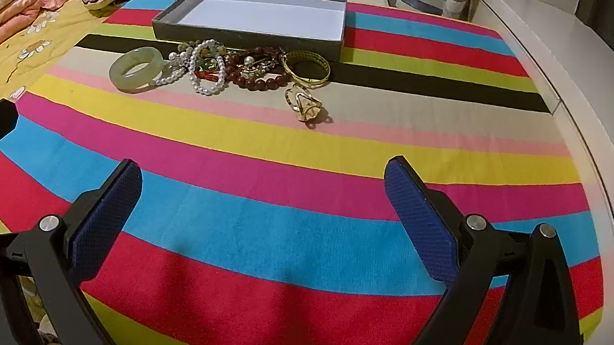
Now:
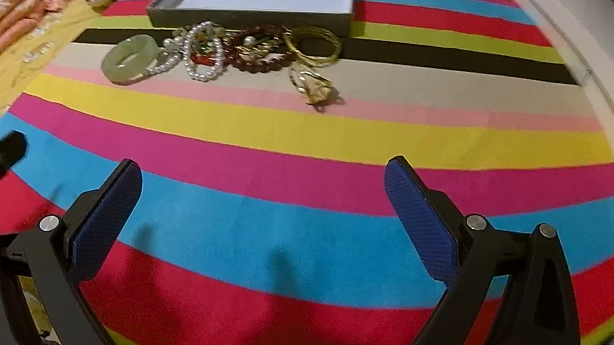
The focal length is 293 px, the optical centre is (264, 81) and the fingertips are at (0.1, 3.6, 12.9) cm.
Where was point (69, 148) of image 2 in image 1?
[79, 149]
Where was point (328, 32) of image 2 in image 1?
[321, 57]
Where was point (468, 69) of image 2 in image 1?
[448, 96]
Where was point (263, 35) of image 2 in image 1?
[262, 56]
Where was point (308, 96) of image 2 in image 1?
[301, 114]
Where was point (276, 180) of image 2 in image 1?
[275, 186]
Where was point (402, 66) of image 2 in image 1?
[386, 91]
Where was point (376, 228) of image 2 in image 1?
[368, 232]
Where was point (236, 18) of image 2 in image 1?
[240, 39]
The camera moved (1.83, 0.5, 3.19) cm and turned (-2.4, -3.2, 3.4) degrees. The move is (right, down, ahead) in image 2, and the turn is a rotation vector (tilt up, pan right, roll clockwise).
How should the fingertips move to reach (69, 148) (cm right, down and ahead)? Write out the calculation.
Match in image 1: (79, 149)
Lens distortion: too large to triangulate
Depth by eye: about 25.3 cm
Right of the camera: about -20.5 cm
Down from the camera: about 7.1 cm
From the fingertips = (right, down, depth) - fingertips = (-20.5, 7.1, 25.3) - (0.1, 3.6, 12.9) = (-20.6, 3.5, 12.4) cm
Is that point where the fingertips would close? no
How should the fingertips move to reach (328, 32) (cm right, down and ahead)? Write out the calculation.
Match in image 1: (321, 57)
Lens distortion: too large to triangulate
Depth by eye: about 32.7 cm
Right of the camera: about 7.4 cm
Down from the camera: about -5.7 cm
From the fingertips = (right, down, depth) - fingertips = (7.4, -5.7, 32.7) - (0.1, 3.6, 12.9) = (7.3, -9.3, 19.8) cm
Is that point where the fingertips would close? no
